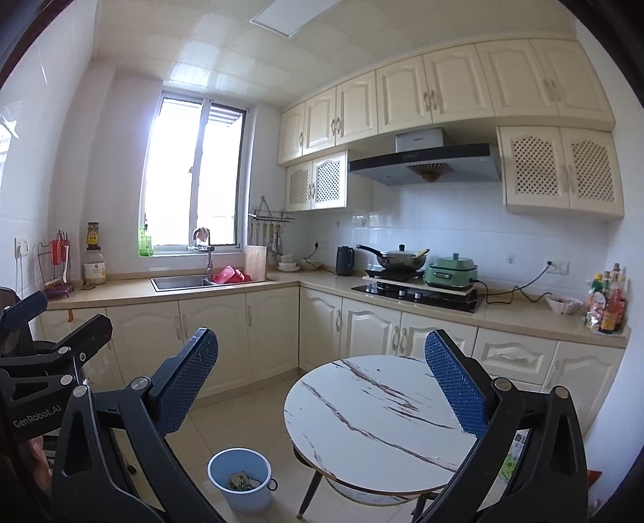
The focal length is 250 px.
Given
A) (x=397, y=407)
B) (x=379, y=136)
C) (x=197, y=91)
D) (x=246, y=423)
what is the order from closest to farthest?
1. (x=397, y=407)
2. (x=246, y=423)
3. (x=379, y=136)
4. (x=197, y=91)

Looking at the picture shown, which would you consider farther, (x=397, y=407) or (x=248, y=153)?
(x=248, y=153)

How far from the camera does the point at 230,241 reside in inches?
81.75

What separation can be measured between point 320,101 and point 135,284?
1946mm

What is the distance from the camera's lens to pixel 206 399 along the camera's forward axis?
1296 mm

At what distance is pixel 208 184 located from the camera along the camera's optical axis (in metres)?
1.897

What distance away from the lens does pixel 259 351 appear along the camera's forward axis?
61.69 inches

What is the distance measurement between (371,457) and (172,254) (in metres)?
1.794

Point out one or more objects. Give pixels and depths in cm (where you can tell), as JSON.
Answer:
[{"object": "round marble table", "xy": [378, 423], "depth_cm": 46.0}, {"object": "sink", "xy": [181, 282]}, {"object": "beige counter", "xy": [250, 286], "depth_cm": 148.2}]

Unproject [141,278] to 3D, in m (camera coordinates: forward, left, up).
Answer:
(1.431, 1.256, -0.139)

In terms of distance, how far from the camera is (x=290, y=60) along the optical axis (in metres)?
1.396

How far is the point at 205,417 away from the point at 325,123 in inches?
88.20

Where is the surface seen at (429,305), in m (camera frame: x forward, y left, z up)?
(1.123, -0.538, -0.230)

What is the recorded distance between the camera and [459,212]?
1443 mm

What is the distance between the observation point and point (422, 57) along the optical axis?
105.1cm

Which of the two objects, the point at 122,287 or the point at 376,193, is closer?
the point at 122,287

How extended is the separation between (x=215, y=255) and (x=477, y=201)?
1914 millimetres

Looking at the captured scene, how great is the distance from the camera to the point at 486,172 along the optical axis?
1.085 meters
